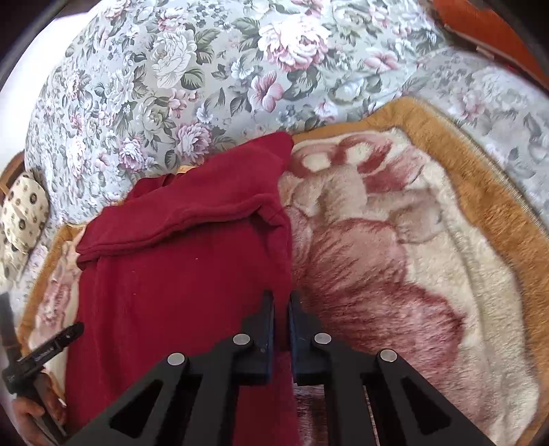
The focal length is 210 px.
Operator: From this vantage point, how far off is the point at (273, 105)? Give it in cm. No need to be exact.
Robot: 28 centimetres
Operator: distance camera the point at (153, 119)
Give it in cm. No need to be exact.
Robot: 30 centimetres
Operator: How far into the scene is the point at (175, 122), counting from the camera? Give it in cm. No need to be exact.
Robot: 31 centimetres
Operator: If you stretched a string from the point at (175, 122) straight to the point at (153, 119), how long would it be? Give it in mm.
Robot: 55 millimetres
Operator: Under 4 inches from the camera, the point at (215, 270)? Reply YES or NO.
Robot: NO
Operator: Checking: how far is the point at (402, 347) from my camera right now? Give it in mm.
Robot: 94 millimetres
